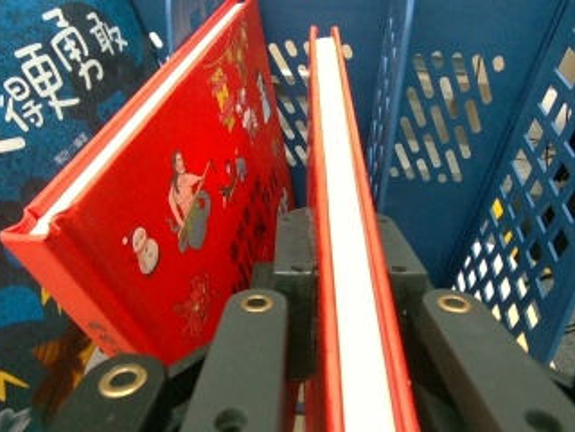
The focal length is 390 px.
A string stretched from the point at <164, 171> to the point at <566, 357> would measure 1.169 metres.
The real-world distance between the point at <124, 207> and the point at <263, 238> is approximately 0.113 metres.
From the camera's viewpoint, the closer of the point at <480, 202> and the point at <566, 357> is the point at <480, 202>.
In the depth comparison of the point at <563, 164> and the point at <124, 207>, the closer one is the point at <124, 207>.
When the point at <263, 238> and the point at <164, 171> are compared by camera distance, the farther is the point at <263, 238>.
